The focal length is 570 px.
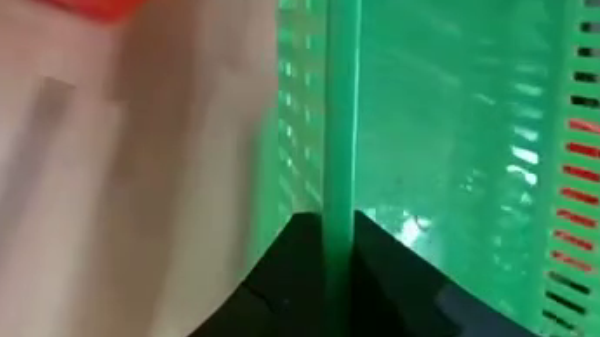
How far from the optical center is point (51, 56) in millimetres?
275

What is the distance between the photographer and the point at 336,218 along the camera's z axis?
0.288ft

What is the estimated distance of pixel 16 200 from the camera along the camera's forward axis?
245mm

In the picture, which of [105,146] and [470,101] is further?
[105,146]

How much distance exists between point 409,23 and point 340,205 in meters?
0.116

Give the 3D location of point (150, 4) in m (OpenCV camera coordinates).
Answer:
(-0.087, -0.095, 0.316)

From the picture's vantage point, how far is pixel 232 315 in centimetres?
6.6

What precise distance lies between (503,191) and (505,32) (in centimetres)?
5.6

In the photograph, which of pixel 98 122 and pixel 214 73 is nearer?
pixel 98 122

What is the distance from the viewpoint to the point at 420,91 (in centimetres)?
19.2

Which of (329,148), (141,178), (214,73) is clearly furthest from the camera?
(214,73)

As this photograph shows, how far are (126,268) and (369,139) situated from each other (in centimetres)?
13.7

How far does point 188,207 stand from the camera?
286 mm

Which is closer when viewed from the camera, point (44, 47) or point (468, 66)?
point (468, 66)

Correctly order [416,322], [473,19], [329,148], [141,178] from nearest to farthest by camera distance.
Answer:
[416,322], [329,148], [473,19], [141,178]

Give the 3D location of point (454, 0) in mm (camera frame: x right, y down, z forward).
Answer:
(52, -56, 188)

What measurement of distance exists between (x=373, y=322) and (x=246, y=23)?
0.299 m

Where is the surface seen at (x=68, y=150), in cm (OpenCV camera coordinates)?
(-11.1, -0.9, 26.4)

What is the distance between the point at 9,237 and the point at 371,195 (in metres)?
0.158

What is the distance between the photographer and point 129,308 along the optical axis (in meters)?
0.255

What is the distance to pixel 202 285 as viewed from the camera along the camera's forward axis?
27.6 centimetres

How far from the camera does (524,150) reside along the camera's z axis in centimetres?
20.3

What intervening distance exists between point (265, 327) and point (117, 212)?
22.0cm
